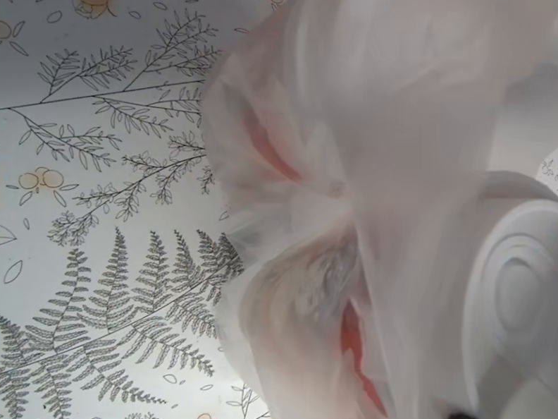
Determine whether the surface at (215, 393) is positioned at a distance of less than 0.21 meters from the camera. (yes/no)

No.

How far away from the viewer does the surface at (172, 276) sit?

32.8 centimeters.

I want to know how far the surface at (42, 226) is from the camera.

31.2 centimeters.

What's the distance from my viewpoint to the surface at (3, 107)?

31.0 centimeters.

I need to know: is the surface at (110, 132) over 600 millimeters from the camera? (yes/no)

No.

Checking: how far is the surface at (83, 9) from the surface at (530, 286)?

29.9 centimeters.

